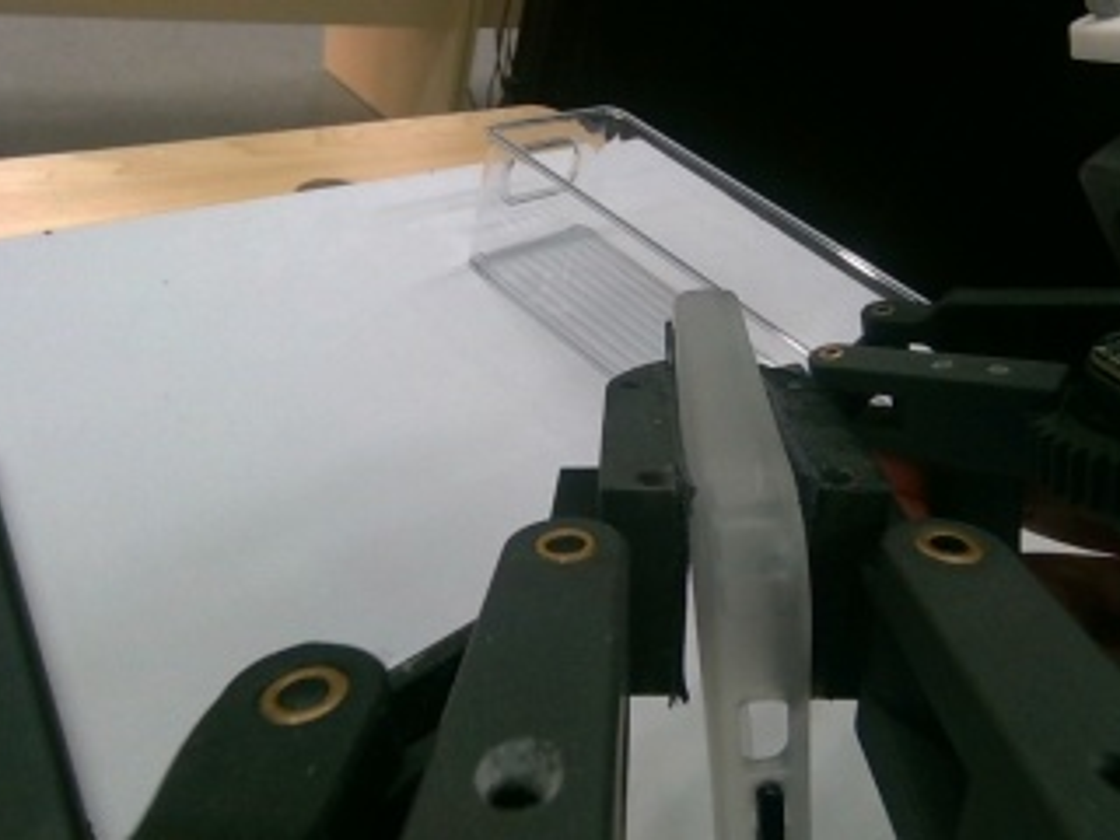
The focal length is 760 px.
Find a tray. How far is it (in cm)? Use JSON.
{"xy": [624, 264], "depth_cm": 43.6}
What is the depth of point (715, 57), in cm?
115.2
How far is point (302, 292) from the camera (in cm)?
34.2
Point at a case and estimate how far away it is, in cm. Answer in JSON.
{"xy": [726, 439], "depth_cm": 8.9}
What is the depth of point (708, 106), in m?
1.189
